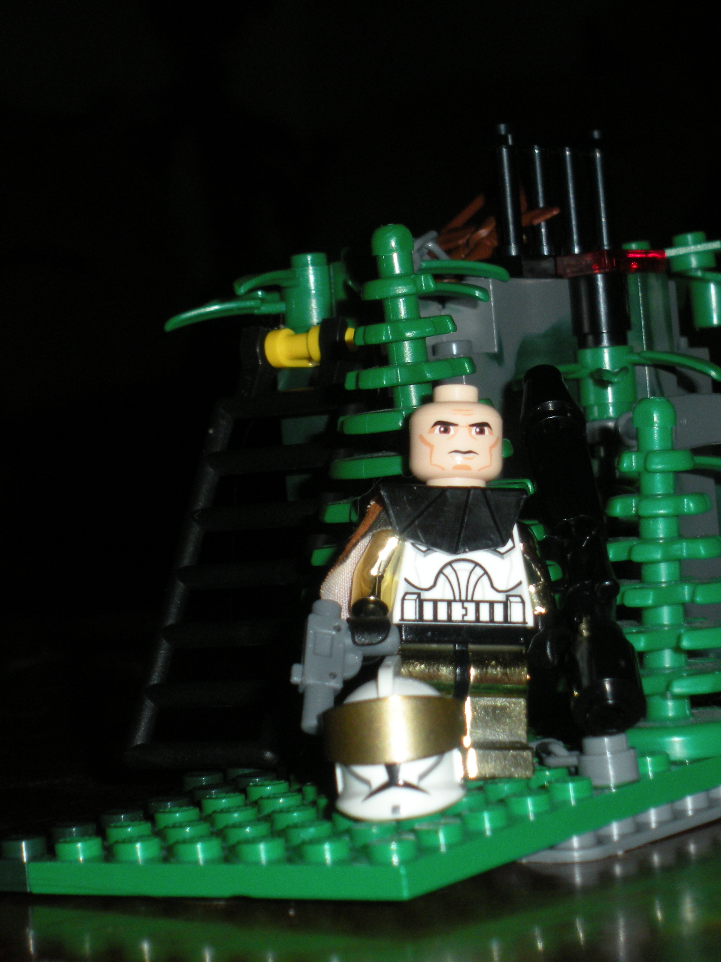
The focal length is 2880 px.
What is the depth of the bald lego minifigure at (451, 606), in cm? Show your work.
Edge pixels: (418, 407), (524, 777)
Actual size ≈ 4.2 cm
Apparent size = √((524 - 418)² + (777 - 407)²) = 385 px
Depth = focal length · actual size / apparent size = 2880 · 4.2 / 385 = 31.4 cm
